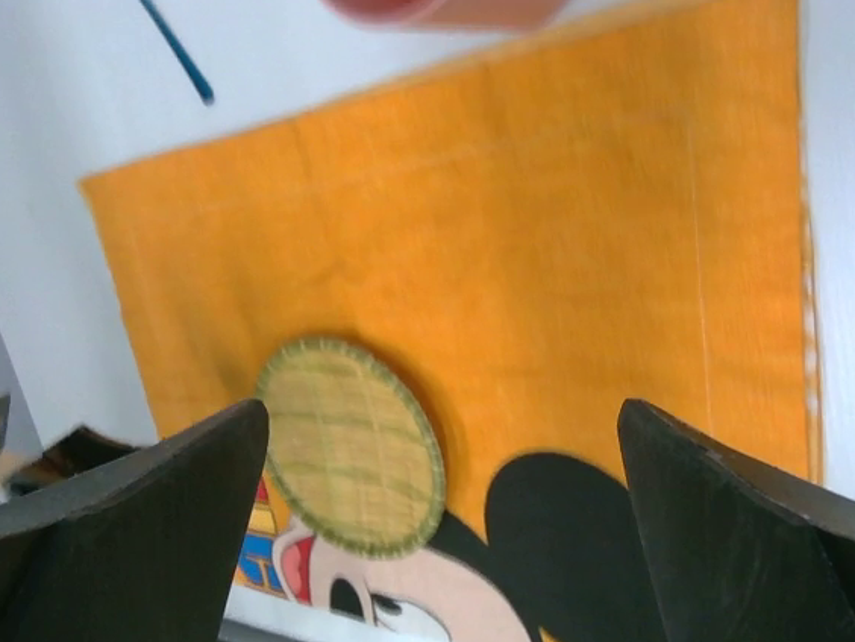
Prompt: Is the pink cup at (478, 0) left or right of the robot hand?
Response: right

